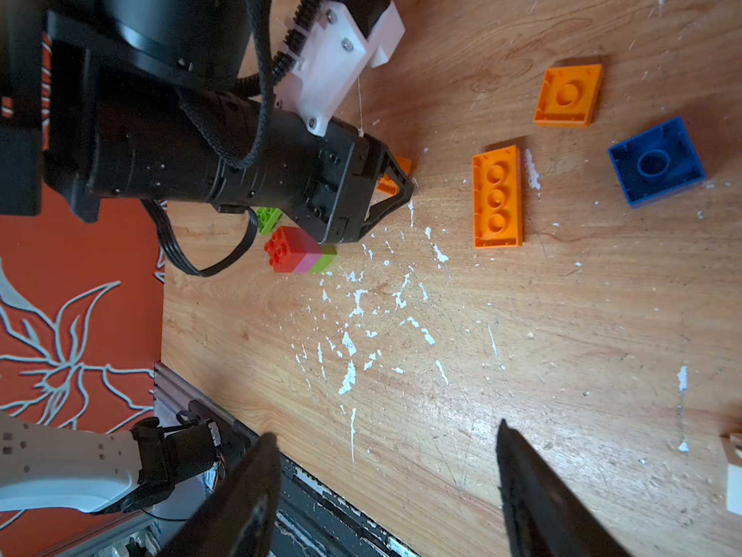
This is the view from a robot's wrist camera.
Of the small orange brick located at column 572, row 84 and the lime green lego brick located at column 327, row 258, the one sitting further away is the lime green lego brick.
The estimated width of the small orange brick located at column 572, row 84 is 34 millimeters.
